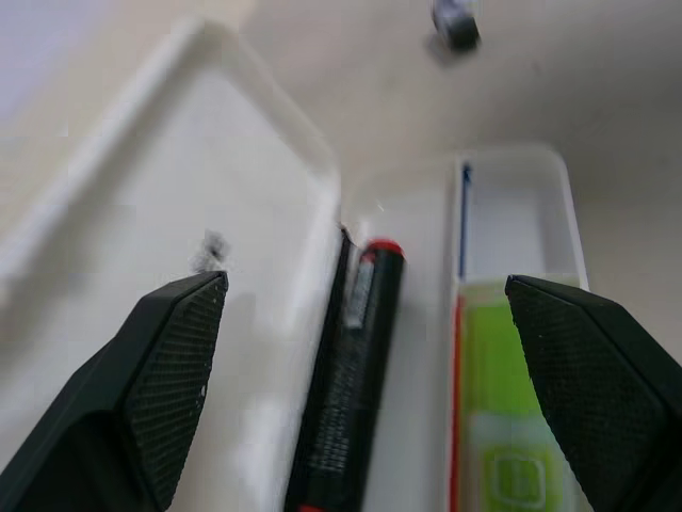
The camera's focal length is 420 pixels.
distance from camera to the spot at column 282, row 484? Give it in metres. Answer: That's 0.118 metres.
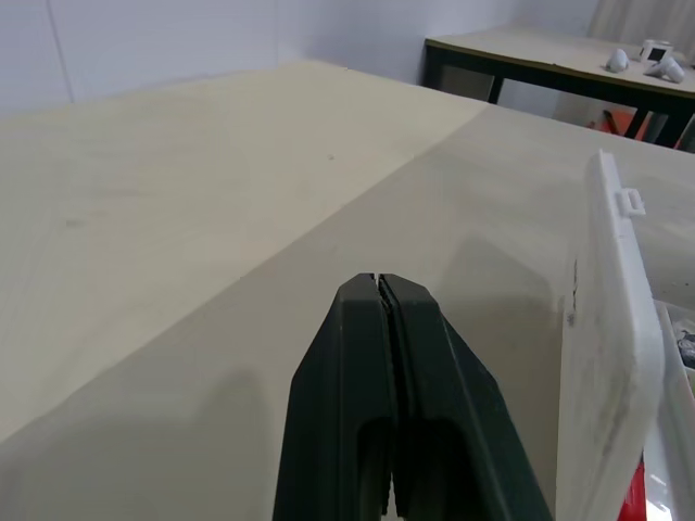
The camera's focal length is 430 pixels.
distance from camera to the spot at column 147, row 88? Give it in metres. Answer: That's 0.519 metres.
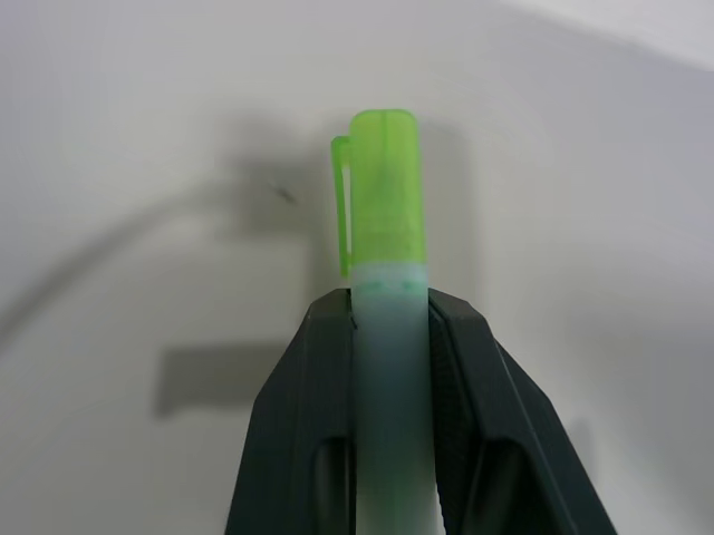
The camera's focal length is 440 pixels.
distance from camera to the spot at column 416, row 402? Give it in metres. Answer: That's 0.078 metres.
